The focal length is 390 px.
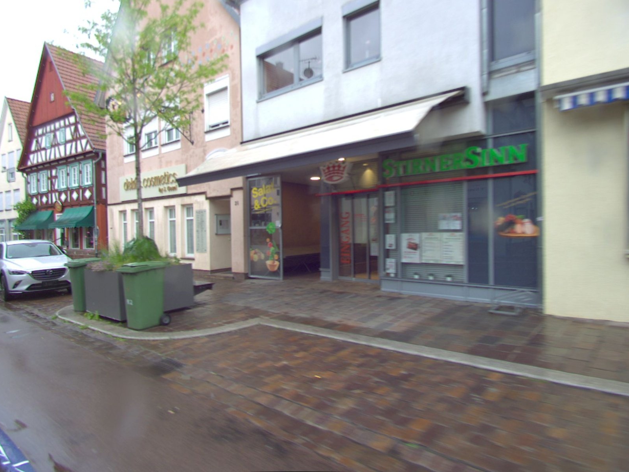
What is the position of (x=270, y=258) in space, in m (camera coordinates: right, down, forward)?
(-1.28, 0.63, 11.27)

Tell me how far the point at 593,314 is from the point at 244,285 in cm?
787

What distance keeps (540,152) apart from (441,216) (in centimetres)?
197

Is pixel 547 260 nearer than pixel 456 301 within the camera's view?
Yes

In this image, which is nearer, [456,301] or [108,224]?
[456,301]

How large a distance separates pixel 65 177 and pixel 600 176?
985 inches

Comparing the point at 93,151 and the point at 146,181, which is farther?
the point at 93,151

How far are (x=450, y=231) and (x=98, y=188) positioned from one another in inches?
757

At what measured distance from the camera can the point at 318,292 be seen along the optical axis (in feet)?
29.1

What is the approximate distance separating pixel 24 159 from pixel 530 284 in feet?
97.3

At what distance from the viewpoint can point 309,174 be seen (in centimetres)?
1164

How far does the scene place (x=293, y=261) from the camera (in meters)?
13.8

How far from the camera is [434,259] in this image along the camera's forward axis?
7957 millimetres

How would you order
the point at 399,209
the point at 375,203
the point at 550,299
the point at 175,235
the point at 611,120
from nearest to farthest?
1. the point at 611,120
2. the point at 550,299
3. the point at 399,209
4. the point at 375,203
5. the point at 175,235

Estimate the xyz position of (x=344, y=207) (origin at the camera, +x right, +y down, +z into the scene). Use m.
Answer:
(0.78, -0.73, 10.37)

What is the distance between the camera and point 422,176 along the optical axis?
8206mm

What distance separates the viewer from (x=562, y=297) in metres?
6.18

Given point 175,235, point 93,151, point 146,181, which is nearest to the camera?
point 175,235

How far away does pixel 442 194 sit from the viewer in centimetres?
791

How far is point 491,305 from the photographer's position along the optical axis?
7.06 m

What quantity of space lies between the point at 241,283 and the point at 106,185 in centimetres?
999

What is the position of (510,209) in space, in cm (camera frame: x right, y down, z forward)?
(342, -45, 699)

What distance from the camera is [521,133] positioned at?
6.76 meters
